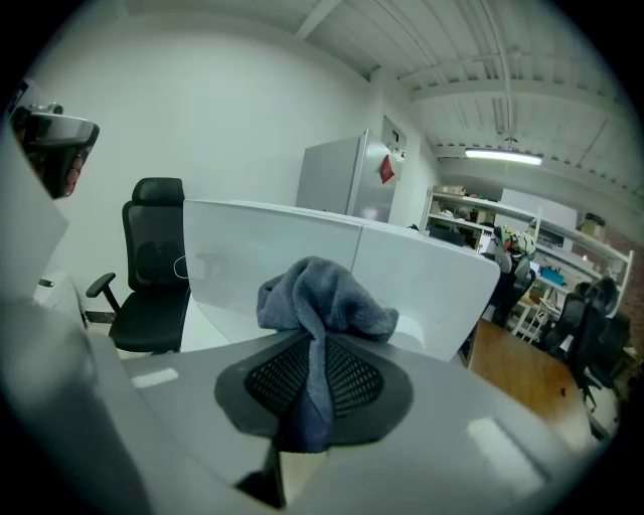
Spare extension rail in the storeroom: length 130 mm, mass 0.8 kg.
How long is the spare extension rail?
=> 130 mm
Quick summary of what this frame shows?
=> A wrist-camera view of an office or lab with a grey-blue cloth in front of the camera, white partitions, black office chairs, a wooden table and cluttered shelves.
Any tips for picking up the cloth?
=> Pinch a fold and lift slowly.
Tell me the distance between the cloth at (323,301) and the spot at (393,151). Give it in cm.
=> 188 centimeters
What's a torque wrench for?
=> It tightens fasteners to a set torque.
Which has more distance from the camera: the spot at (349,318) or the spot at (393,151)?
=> the spot at (393,151)
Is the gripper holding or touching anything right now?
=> Looks like a grey-blue cloth.
